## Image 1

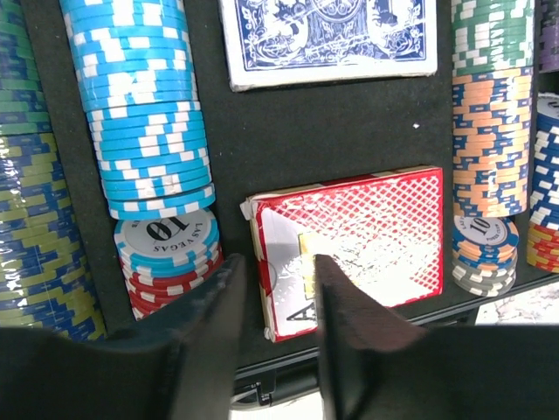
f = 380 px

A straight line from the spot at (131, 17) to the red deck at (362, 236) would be 0.119 metres long.
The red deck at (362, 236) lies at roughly 0.167 metres from the camera.
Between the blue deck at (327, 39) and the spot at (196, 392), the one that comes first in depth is the spot at (196, 392).
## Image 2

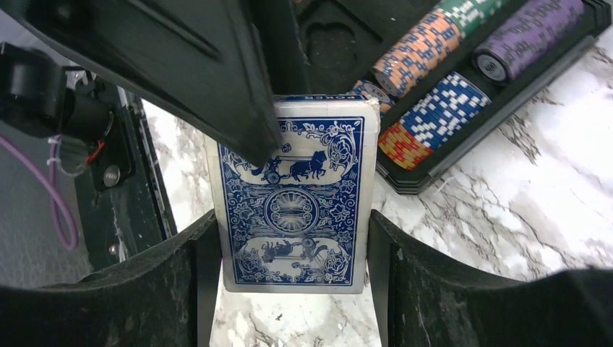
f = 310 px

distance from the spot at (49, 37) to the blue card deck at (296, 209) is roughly 0.093 metres
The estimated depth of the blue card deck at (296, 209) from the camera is 0.125 metres.
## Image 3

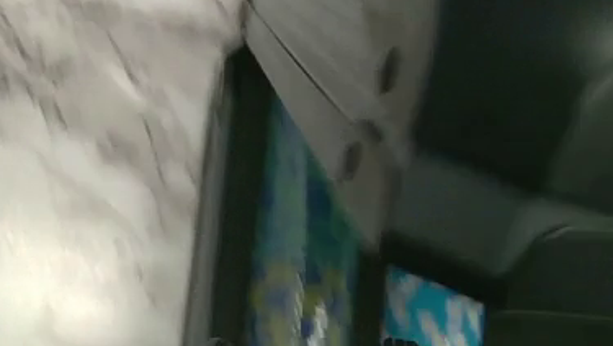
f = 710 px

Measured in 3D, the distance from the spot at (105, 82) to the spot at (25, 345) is 0.112 metres.
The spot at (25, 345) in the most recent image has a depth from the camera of 0.274 metres.
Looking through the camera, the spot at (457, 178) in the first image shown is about 0.180 metres away.
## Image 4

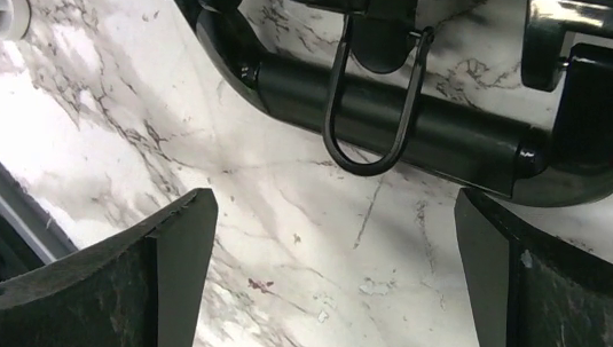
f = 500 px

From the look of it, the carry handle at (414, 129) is 0.138 metres from the camera.
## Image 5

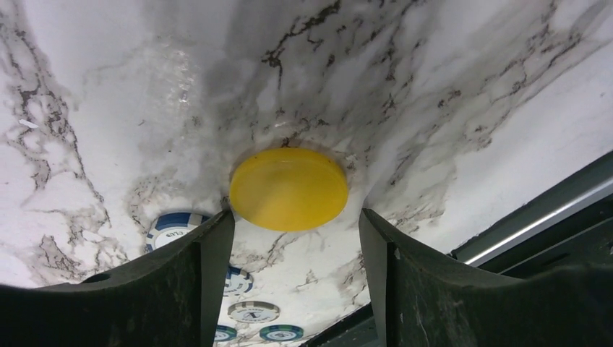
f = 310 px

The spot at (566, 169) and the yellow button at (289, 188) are 0.120 metres apart.
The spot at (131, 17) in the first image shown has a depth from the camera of 0.120 metres.
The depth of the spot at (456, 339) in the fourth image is 0.172 metres.
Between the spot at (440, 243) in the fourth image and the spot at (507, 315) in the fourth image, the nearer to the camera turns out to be the spot at (507, 315) in the fourth image.
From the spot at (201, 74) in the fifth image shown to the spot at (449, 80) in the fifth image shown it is 0.079 metres.
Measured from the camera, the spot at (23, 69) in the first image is 0.126 metres away.
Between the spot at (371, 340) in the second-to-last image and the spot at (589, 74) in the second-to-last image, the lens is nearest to the spot at (589, 74) in the second-to-last image.
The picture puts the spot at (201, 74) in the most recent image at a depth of 0.096 metres.
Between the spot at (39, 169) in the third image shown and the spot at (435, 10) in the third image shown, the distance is 0.243 metres.
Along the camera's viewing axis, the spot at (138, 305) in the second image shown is 0.068 metres out.
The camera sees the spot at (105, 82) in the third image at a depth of 0.306 metres.
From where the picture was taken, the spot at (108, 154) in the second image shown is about 0.447 metres away.
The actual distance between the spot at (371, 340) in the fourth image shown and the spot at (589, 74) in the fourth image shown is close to 0.136 metres.
